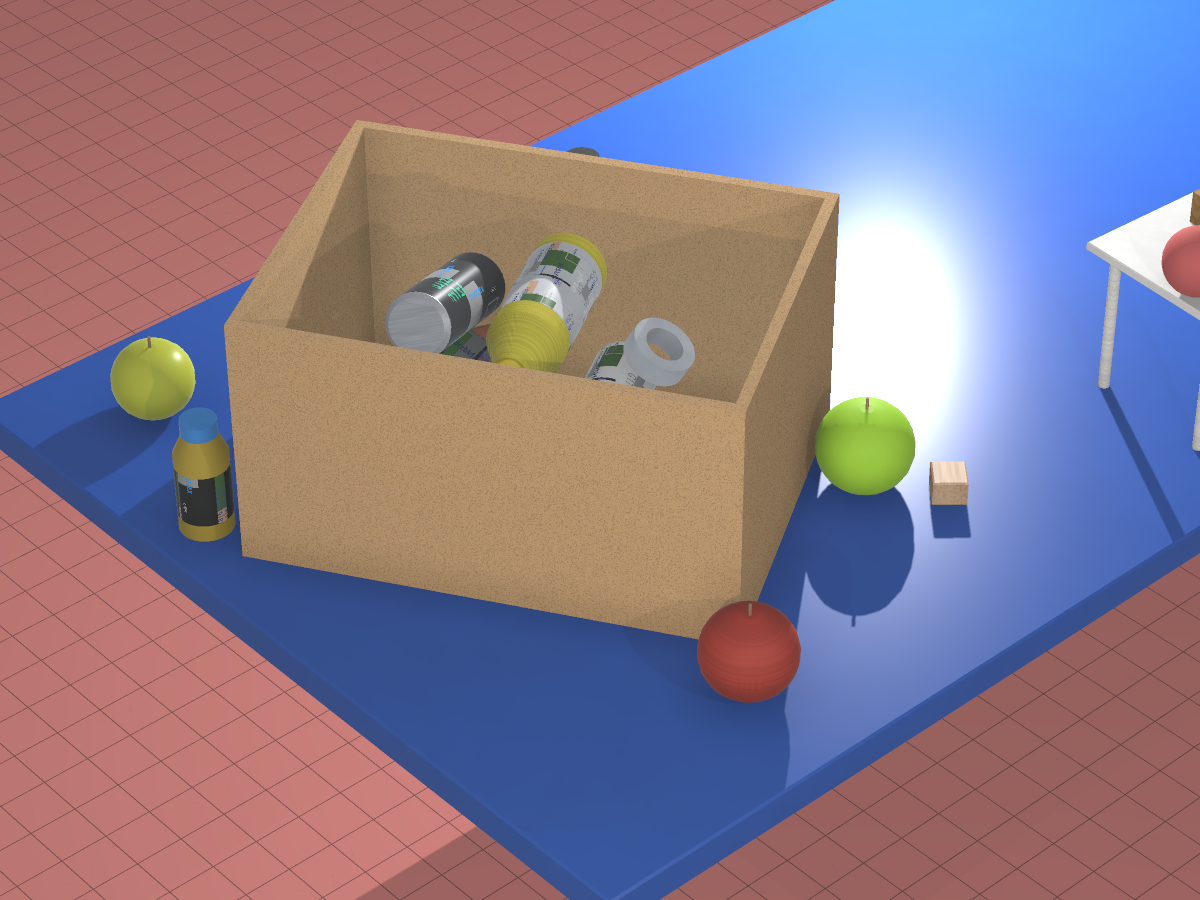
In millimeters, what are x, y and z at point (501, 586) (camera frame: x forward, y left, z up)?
(2719, 75, -104)

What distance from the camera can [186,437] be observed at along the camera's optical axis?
2741 millimetres

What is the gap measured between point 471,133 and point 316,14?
39.0 cm

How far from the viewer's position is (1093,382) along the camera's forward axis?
295.6cm

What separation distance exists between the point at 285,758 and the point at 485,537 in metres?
1.139

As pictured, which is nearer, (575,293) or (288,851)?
(575,293)

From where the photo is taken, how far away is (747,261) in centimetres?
283.5

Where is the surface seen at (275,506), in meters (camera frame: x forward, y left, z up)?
(2.736, 0.250, -0.043)

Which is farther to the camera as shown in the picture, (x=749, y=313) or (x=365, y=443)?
(x=749, y=313)

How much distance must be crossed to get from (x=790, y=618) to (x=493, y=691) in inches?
9.44

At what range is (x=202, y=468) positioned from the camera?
2747mm

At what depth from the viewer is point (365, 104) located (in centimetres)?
482.6

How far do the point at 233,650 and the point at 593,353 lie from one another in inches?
43.38

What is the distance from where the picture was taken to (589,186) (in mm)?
2835

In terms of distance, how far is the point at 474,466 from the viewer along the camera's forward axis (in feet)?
8.712

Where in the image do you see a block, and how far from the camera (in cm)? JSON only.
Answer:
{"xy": [948, 483], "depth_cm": 281.1}

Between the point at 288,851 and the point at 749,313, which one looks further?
the point at 288,851

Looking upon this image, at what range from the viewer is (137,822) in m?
3.696
